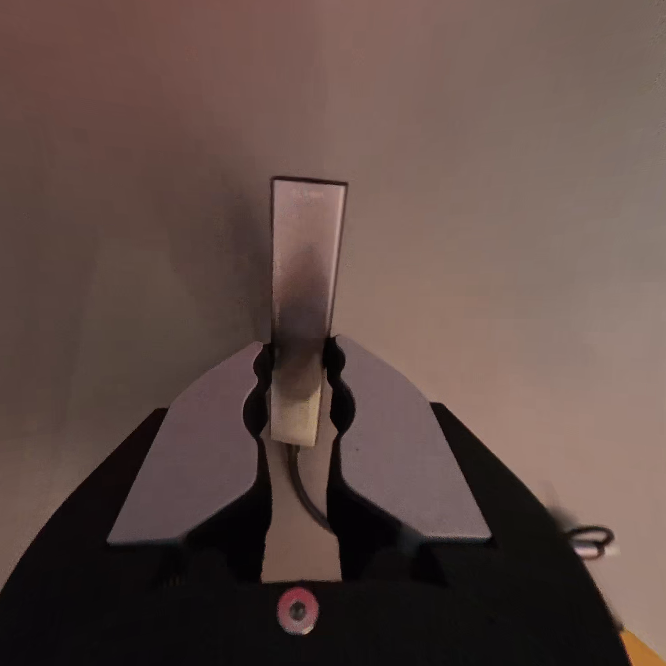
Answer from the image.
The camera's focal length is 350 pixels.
The slim grey hub seen at <308, 239> has a depth from the camera of eleven centimetres.
From where the picture was taken, the point at <354, 116> is about fifteen centimetres away.
The actual distance between the slim grey hub seen at <308, 239> and the point at <354, 116> is close to seven centimetres.
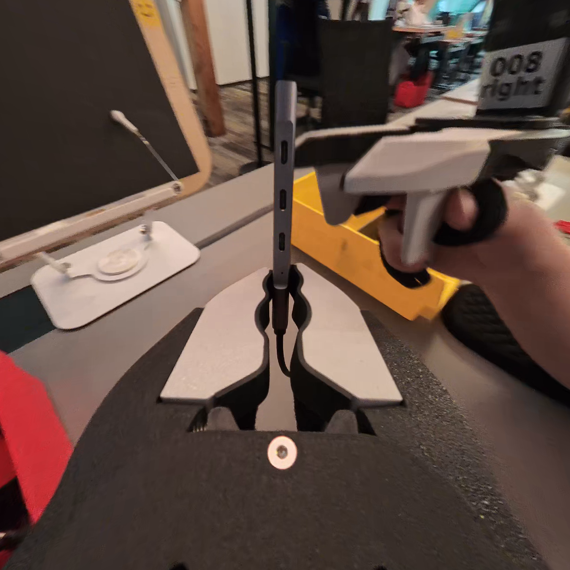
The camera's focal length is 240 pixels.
The hub seen at <283, 191> has a depth from the camera of ten centimetres.
From where the picture was taken, the point at <2, 86> is about twenty-one centimetres away.
The actual distance between the point at <222, 61> and the point at <524, 501> is close to five hundred eighty-one centimetres.
